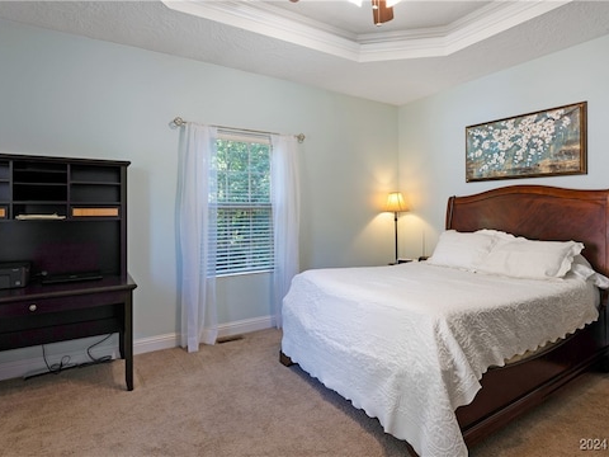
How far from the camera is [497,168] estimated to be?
3.58 m

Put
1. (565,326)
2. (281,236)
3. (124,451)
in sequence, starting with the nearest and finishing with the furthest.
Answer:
(124,451) < (565,326) < (281,236)

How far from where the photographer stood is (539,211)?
10.4ft

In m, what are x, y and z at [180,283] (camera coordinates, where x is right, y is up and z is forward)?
(-1.11, -0.50, 3.40)

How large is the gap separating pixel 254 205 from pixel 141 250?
111cm

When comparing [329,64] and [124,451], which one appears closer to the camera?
[124,451]

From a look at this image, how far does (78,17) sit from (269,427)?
3.06 m

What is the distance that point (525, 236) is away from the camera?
324cm

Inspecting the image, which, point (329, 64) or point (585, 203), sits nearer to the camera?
point (585, 203)

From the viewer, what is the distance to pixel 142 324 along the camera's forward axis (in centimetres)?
325

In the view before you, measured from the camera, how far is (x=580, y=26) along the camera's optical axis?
8.78 feet

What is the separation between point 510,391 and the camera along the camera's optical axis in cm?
193

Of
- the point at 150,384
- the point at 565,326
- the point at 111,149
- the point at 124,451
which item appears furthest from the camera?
the point at 111,149

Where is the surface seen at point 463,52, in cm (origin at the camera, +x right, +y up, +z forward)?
(142, 156, 318)

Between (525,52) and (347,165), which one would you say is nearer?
(525,52)

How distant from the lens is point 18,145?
2.83 m

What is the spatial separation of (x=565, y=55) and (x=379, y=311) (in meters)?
2.91

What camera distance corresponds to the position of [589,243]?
280cm

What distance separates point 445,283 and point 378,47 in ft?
7.40

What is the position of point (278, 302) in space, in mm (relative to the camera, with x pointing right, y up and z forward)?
(-260, -768, 3830)

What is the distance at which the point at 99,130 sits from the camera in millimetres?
3070

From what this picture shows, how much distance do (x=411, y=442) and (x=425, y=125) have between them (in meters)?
3.64

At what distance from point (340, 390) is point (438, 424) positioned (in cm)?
74
